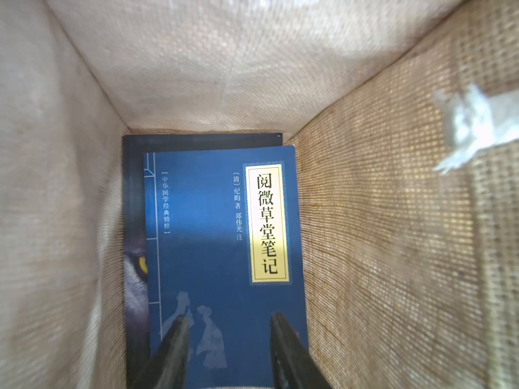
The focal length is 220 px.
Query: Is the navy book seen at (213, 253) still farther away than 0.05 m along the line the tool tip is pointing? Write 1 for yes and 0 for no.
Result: 1
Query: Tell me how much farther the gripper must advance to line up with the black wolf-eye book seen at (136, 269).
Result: Approx. 0.077 m
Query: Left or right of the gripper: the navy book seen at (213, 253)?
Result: Left
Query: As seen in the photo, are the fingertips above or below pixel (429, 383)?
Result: Above
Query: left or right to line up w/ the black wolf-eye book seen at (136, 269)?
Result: Left
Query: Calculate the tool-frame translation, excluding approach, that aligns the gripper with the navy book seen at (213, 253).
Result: 0.014 m left and 0.032 m down
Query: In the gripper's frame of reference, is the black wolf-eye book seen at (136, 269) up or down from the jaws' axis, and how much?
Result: 0.045 m down
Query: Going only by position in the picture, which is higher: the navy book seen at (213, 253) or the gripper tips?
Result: The navy book seen at (213, 253)
